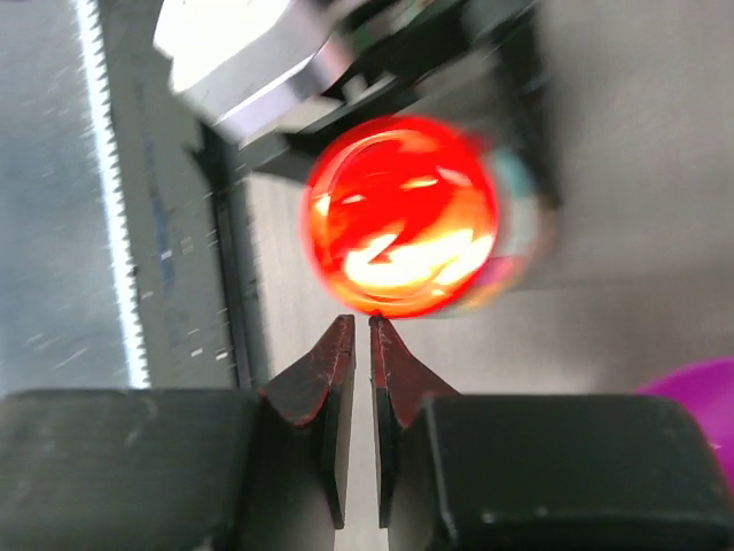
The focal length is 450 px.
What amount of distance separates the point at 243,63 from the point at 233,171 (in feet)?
0.858

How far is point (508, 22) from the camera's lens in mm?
137

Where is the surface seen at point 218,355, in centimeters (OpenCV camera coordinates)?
(-12.2, 6.5, 36.5)

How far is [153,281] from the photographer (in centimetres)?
39.0

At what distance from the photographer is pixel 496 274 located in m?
0.133

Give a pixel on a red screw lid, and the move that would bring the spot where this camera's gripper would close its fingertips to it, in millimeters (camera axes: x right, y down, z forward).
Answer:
(401, 216), offset (12, -34, -23)

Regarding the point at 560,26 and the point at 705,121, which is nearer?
the point at 705,121

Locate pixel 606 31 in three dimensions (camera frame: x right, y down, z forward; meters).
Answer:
(0.114, -0.117, 0.214)

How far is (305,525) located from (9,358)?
61.8 cm

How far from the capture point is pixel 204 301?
36.6 cm

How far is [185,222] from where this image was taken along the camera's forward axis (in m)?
0.366

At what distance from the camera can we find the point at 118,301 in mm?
417

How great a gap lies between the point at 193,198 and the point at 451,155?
289 mm

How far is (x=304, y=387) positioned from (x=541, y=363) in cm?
19.2

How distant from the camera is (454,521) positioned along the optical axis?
3.4 cm

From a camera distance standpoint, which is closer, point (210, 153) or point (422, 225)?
point (422, 225)

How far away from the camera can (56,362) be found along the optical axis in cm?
48.1

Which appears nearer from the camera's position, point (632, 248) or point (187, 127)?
point (632, 248)
